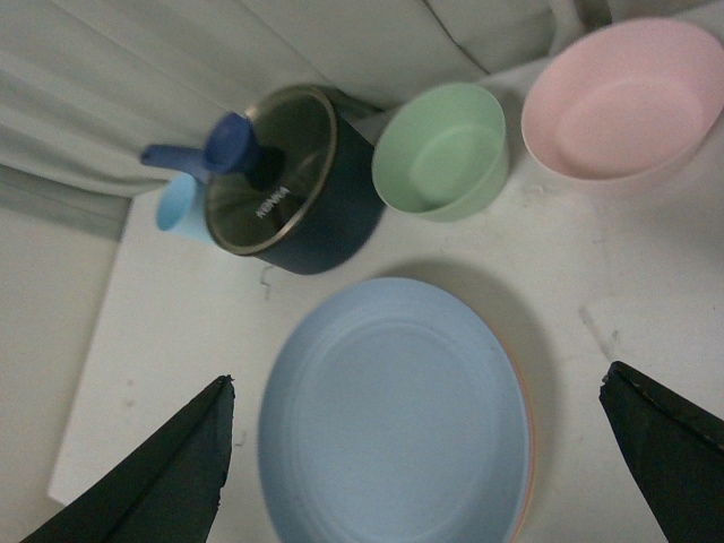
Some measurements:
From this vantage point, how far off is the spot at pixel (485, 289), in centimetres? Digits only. 34.3
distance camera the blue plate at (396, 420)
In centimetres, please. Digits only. 34.6
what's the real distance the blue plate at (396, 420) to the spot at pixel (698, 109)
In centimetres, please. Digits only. 29.3
